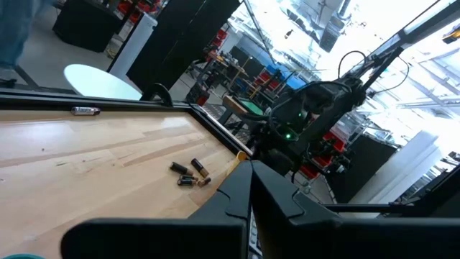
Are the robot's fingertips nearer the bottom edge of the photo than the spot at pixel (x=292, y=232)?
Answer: No.
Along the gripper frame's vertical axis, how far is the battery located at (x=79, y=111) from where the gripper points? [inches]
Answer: The gripper should go 1.8 inches down.
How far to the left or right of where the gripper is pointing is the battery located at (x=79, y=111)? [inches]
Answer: Something like 10.7 inches to the left.
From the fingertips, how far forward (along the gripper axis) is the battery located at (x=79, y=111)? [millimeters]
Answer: The battery located at (x=79, y=111): 286 millimeters.
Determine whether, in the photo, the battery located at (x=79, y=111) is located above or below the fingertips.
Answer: In the photo, the battery located at (x=79, y=111) is above the fingertips.
